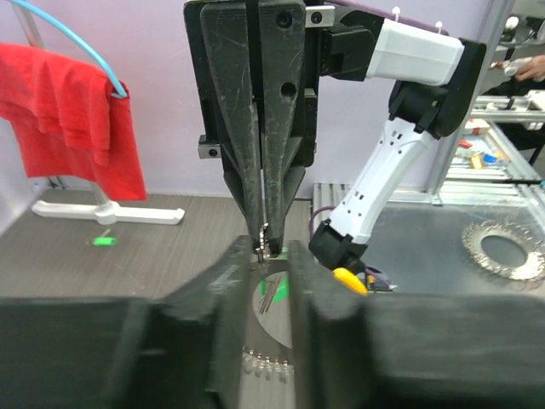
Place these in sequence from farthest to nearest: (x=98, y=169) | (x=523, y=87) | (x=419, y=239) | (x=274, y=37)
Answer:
(x=523, y=87) → (x=419, y=239) → (x=98, y=169) → (x=274, y=37)

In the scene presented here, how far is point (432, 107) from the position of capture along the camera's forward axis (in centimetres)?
44.8

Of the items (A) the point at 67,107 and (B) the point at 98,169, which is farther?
(B) the point at 98,169

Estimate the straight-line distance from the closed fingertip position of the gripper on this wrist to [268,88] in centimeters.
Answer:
7.8

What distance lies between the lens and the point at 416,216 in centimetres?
77.2

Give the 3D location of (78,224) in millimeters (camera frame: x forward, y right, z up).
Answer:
(772, -452, -44)

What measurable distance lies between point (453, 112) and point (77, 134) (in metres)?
0.572

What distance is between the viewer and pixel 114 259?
2.274ft

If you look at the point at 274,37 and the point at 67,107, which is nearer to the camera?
the point at 274,37

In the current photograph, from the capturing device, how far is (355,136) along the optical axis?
0.774m

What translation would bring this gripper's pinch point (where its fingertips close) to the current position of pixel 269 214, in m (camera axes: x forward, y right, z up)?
(0.012, 0.001, 0.013)

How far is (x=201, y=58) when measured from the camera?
0.580ft

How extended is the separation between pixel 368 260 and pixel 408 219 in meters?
0.167

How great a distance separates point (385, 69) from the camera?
1.160 ft

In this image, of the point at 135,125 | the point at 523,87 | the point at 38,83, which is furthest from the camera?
the point at 523,87

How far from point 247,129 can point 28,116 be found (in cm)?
61.6

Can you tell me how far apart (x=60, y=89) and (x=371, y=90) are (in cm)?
57.2

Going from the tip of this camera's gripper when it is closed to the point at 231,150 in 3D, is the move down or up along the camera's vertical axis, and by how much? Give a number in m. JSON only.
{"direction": "up", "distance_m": 0.049}

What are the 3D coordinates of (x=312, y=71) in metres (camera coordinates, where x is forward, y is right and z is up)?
(0.204, 0.024, 0.082)

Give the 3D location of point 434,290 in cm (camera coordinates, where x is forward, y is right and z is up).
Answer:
(62.1, 30.4, -16.0)

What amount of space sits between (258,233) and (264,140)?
47mm

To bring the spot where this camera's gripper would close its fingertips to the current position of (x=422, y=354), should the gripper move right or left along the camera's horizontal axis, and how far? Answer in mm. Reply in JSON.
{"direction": "right", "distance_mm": 19}

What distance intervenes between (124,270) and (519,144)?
4.551 feet

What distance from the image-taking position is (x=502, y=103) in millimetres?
1162

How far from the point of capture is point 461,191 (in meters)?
0.837

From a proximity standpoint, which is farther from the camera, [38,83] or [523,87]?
[523,87]

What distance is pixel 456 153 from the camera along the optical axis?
96.7cm
